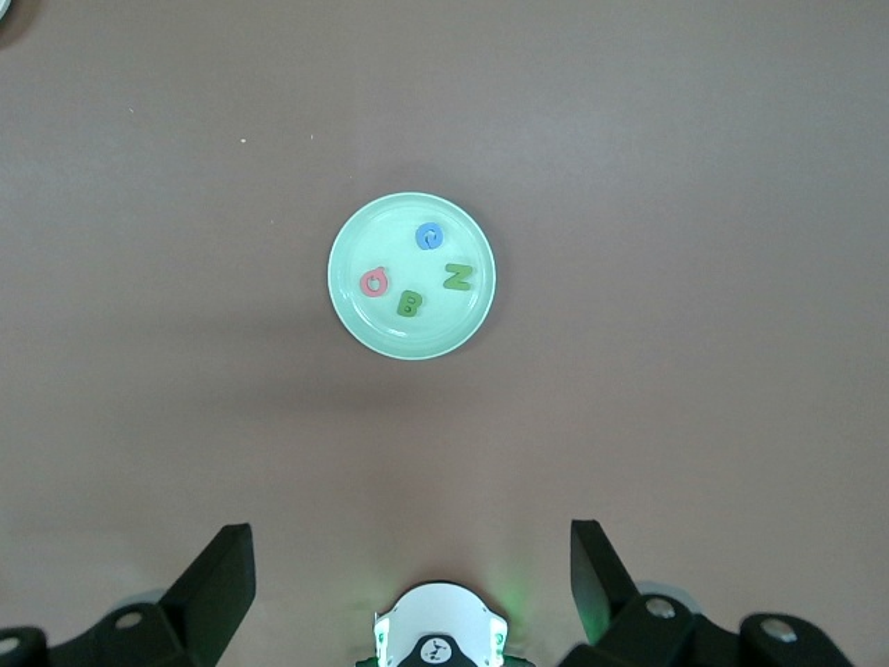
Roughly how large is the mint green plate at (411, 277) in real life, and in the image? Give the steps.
Actual span ≈ 19.8 cm
Edges: (328, 276), (495, 276)
Span in the image = 495 − 328 = 167 px
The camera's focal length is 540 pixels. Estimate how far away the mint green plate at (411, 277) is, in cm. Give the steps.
Distance = focal length × actual span / span in the image = 540 × 19.8 / 167 = 64.0 cm
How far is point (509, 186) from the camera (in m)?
0.63
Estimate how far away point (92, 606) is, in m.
0.77
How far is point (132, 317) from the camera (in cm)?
68.0
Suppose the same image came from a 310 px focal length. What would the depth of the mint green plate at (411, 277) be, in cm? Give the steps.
Distance = focal length × actual span / span in the image = 310 × 19.8 / 167 = 36.8 cm
